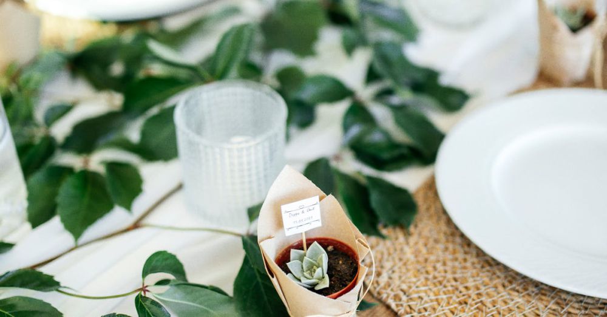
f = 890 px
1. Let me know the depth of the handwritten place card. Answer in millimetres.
About 531 millimetres
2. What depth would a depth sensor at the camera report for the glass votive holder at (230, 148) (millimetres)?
About 594 millimetres
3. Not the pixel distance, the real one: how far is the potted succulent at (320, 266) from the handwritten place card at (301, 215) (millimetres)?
About 32 millimetres
